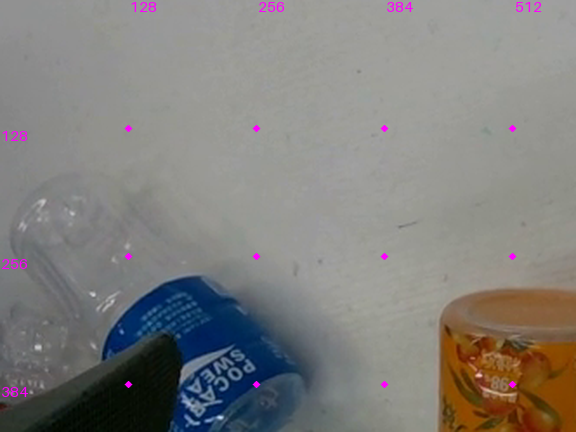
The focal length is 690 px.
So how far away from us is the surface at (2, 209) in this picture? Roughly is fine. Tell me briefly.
Looks like 19 inches.
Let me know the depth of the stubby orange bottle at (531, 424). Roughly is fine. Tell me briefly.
About 7 inches.
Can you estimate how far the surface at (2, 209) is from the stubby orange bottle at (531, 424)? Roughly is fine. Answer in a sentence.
The distance is about 16 inches.
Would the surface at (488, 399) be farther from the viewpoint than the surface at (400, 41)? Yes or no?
no
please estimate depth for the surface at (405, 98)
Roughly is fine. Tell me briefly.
Maybe 12 inches.
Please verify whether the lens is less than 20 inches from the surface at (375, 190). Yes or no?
yes
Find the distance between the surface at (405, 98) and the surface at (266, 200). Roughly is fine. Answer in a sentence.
That's roughly 3 inches.
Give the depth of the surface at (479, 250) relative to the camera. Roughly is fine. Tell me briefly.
11 inches from the camera.
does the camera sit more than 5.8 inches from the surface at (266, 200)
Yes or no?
yes
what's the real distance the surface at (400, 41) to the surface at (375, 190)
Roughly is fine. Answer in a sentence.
I get 3 inches.
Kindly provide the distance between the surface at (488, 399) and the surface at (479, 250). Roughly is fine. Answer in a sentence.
My estimate is 4 inches.
